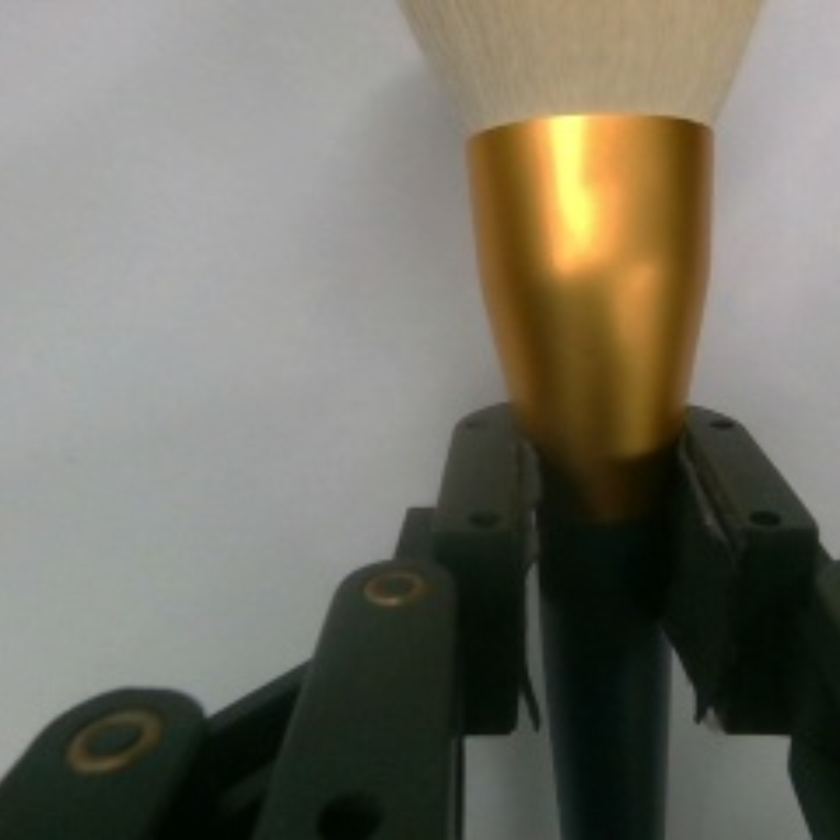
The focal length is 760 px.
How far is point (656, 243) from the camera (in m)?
0.073
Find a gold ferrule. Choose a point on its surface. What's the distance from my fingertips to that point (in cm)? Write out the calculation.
Where the fingertips would meet: pixel (592, 464), depth ≈ 11.2 cm
Gold ferrule: pixel (589, 183), depth ≈ 7.1 cm
Ahead = object depth - fingertip depth = 7.1 - 11.2 = -4.1 cm
Right of the fingertips ≈ -0.4 cm
Down from the fingertips ≈ -2.9 cm
Total distance = sqrt(ahead^2 + right^2 + down^2) = sqrt((-4.1)^2 + (-0.4)^2 + (-2.9)^2) = 5.0 cm
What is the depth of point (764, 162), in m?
0.140
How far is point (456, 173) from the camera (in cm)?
13.4
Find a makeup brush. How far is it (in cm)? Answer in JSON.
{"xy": [586, 82], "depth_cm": 6.8}
